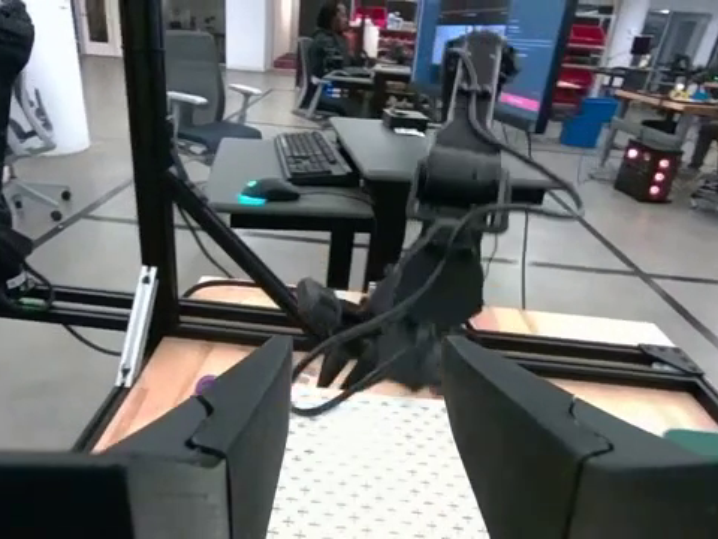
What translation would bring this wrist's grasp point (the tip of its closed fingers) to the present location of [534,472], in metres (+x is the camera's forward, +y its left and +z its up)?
(-0.039, -0.023, -0.010)

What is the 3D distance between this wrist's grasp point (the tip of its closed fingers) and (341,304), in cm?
36.3

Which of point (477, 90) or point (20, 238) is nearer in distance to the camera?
point (477, 90)

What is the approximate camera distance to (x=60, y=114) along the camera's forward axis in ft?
12.28

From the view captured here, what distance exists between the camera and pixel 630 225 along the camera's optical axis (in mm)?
4211

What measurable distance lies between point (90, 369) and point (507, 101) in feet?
5.86

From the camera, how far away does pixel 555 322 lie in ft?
2.68

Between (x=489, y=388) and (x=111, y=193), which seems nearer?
(x=489, y=388)

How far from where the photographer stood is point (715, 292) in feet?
10.47

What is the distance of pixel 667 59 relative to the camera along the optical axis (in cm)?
518.9

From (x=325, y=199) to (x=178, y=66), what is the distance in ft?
9.16

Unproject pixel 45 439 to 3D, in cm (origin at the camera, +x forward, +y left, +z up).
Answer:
(152.9, 104.2, -56.5)

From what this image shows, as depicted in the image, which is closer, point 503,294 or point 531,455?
point 531,455

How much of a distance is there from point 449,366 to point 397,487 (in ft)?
1.42

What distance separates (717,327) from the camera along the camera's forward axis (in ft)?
9.16

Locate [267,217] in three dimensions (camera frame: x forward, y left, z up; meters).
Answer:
(0.999, 0.192, 0.107)

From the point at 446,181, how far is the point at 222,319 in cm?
42.0

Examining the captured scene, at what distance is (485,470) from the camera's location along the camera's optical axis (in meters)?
0.09

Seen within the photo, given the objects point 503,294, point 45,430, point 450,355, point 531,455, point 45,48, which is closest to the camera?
point 531,455

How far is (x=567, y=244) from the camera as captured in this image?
12.098ft

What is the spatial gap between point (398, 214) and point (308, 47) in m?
3.35

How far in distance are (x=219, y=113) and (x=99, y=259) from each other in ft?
4.56

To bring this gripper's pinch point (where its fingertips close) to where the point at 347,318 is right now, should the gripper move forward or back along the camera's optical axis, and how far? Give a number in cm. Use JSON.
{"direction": "forward", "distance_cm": 36.4}

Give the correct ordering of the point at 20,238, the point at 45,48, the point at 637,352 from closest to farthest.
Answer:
the point at 20,238, the point at 637,352, the point at 45,48

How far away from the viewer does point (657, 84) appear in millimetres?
5204

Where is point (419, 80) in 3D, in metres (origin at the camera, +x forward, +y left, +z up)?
(1.383, -0.168, 0.532)

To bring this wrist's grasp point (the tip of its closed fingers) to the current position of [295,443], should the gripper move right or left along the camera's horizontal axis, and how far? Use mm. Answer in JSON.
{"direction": "left", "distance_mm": 71}
